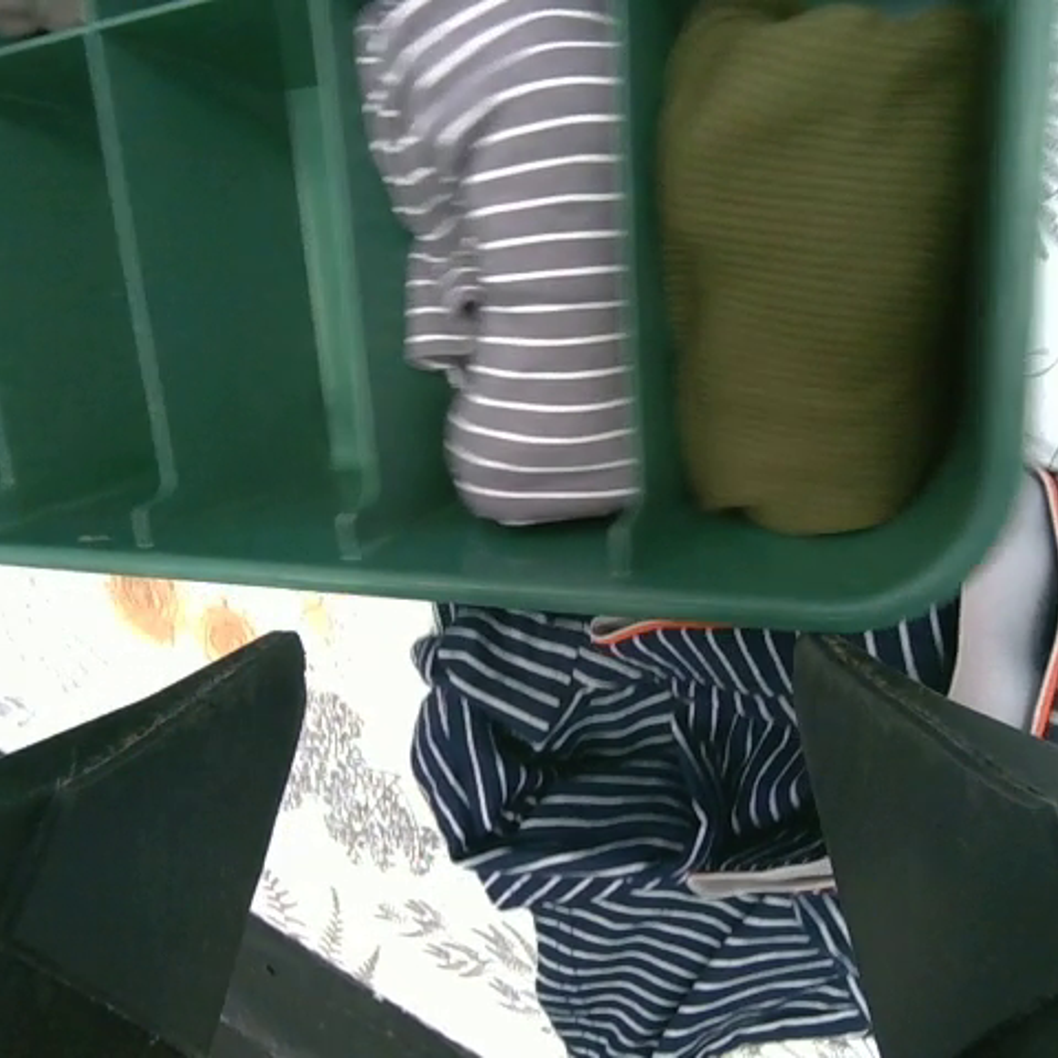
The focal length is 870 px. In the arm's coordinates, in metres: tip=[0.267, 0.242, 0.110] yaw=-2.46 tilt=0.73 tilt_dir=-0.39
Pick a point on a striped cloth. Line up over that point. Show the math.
Striped cloth: pixel (494, 122)
Spot straight below the gripper: (691, 531)
Offset right in the image: about -0.019 m
Offset up in the image: about 0.090 m
Image right, in the arm's axes = (cos(yaw), sin(yaw)) = (cos(-2.46), sin(-2.46)) = (-0.777, -0.630)
Image up, in the arm's axes = (-sin(yaw), cos(yaw)) = (0.630, -0.777)
Move = offset right * image right + offset up * image up = -0.019 * (-0.777, -0.630) + 0.090 * (0.630, -0.777) = (0.071, -0.058) m
Target = tip + move = (0.267, 0.242) + (0.071, -0.058) = (0.338, 0.184) m
Length of the move = sqrt(0.071^2 + (-0.058)^2) = 0.092 m
Lined up before moving (within 0.02 m)? 0.092 >= 0.02, so no
